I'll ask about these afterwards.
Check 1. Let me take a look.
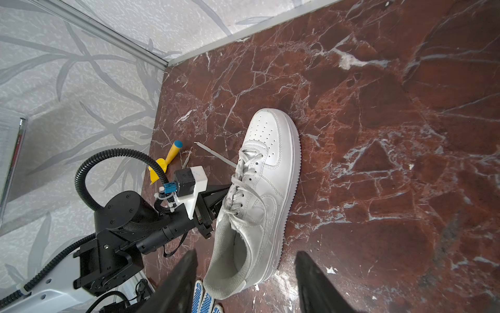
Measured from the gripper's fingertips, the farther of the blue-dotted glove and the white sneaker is the blue-dotted glove.
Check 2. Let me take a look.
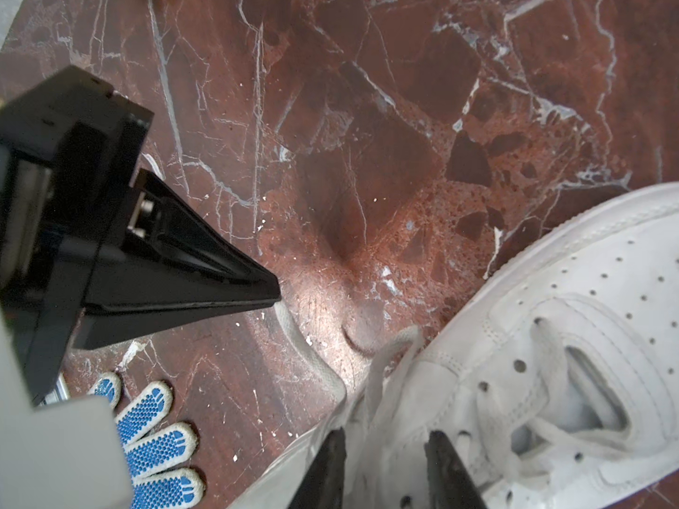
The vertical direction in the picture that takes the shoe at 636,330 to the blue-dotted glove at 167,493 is down.
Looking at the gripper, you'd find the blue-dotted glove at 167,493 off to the left in this shot.
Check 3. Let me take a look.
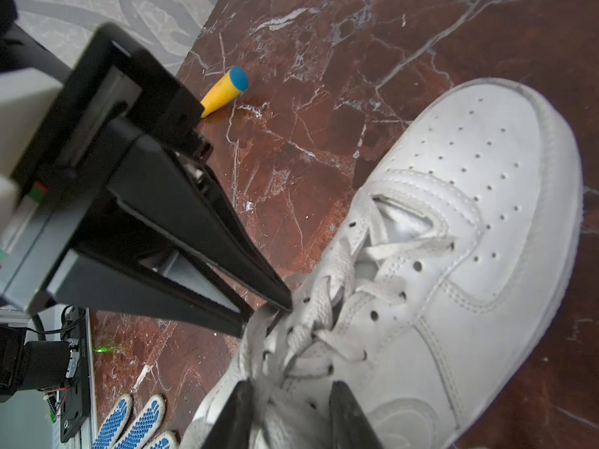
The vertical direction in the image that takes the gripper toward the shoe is up.
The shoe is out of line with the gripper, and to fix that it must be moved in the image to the left.
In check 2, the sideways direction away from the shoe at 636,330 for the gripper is left.
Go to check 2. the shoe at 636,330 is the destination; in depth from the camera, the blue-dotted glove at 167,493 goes closer
